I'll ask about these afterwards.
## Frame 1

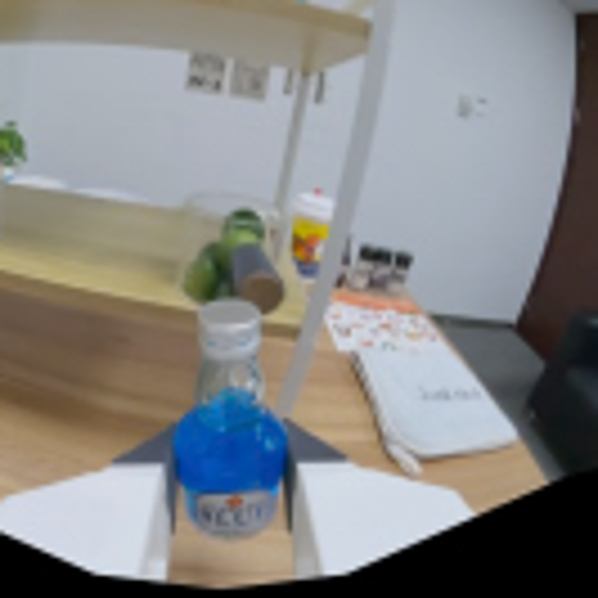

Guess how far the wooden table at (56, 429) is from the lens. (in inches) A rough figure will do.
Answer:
11 inches.
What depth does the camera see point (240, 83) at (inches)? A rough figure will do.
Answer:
68 inches.
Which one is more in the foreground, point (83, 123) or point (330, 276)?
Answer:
Point (330, 276).
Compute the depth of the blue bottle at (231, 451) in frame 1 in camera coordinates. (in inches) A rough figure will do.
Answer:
4 inches.
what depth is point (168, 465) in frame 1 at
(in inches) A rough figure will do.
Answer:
4 inches.
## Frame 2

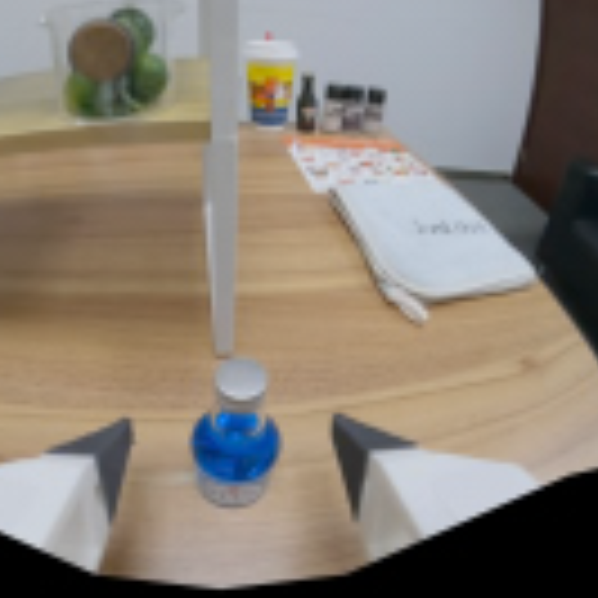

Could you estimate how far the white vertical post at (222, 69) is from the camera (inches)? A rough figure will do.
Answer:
5 inches.
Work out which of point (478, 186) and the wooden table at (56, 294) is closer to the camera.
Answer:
The wooden table at (56, 294).
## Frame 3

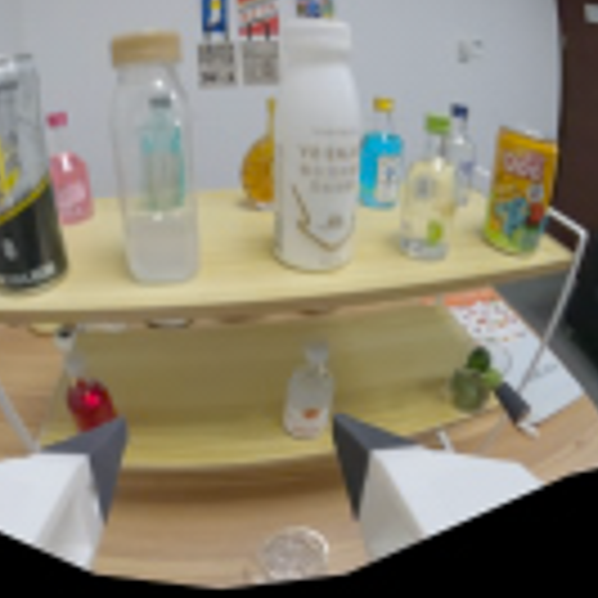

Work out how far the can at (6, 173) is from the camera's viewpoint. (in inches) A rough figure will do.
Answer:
6 inches.
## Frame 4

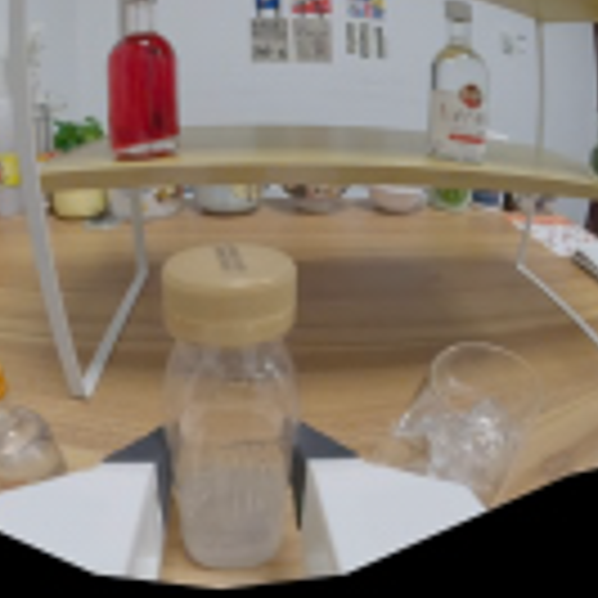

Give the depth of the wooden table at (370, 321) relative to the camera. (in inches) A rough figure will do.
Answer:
14 inches.
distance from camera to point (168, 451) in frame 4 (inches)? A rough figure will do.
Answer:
4 inches.
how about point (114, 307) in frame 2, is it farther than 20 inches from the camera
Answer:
No.
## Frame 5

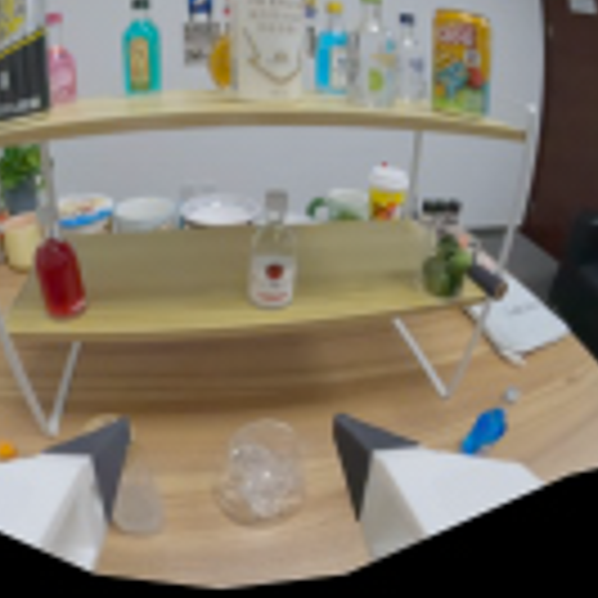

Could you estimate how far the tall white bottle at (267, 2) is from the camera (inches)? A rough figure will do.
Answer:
8 inches.
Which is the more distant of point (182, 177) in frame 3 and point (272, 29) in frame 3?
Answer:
Point (272, 29) in frame 3.
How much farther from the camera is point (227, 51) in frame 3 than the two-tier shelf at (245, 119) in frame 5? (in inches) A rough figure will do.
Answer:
55 inches.
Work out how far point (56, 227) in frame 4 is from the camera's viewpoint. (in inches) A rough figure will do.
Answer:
21 inches.
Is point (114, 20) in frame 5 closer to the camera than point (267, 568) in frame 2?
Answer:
No.
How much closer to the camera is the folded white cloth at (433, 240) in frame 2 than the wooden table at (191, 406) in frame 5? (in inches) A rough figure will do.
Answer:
3 inches.
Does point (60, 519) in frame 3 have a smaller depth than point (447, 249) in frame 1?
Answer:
Yes.
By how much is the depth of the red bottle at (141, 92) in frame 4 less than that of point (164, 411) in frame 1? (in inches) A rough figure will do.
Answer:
7 inches.
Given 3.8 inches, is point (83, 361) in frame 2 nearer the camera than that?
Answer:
No.
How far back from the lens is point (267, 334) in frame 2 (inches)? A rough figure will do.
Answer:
11 inches.
